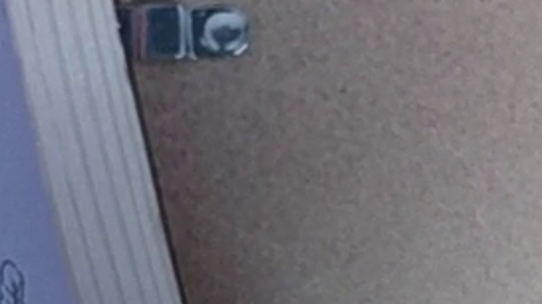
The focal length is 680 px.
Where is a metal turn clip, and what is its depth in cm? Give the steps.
Position in the image: (185, 30)
Opposite edges: (122, 31), (249, 31)
Size in pixels = 249 - 122 = 127 px
Actual size ~ 1.9 cm
Depth = focal length * actual size / size in pixels = 680 * 1.9 / 127 = 10.2 cm
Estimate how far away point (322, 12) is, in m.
0.108
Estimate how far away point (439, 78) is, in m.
0.112
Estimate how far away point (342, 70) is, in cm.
10.9
